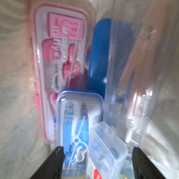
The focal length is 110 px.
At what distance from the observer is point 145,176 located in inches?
2.76

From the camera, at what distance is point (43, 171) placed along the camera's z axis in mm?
69

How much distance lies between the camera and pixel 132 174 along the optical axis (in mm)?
153

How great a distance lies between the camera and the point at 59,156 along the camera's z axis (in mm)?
87

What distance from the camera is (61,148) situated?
0.306ft

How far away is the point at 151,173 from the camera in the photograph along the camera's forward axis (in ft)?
0.210

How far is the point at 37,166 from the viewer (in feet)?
0.849
